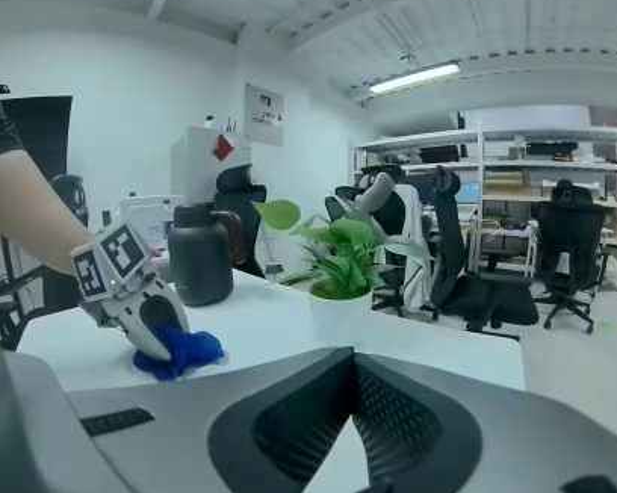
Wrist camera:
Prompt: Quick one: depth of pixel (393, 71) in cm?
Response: 259

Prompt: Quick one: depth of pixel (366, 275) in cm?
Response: 31

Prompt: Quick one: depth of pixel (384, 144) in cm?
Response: 310

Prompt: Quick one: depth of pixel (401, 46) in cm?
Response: 197

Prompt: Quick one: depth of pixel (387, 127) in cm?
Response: 377

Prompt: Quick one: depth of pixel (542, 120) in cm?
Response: 250

